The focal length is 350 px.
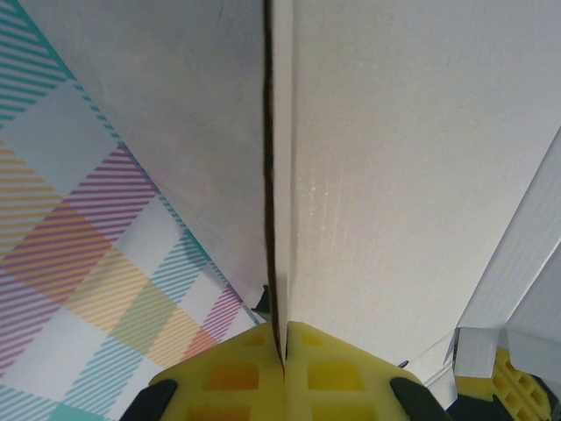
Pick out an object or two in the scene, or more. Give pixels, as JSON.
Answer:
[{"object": "paper box", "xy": [394, 175]}]

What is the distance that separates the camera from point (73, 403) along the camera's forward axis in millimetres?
424

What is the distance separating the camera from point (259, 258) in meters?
0.46

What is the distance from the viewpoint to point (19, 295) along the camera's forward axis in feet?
1.14

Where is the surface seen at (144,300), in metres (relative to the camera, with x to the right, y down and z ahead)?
(-0.190, 0.127, 0.493)

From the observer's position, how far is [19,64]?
1.012ft

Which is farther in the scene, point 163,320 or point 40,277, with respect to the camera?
point 163,320

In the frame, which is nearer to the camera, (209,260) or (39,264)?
(39,264)

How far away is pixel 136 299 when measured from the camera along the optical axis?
0.48 m

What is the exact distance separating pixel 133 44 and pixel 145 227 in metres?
0.27

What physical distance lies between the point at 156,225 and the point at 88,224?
3.96 inches

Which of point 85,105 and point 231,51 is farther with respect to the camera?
point 85,105

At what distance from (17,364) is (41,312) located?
2.16 inches

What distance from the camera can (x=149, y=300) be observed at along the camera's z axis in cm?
50.1

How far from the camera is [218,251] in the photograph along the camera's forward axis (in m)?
0.51

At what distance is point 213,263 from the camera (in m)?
0.61

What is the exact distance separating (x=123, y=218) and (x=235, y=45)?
299mm

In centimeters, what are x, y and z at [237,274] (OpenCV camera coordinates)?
(-6.1, 9.9, 54.6)
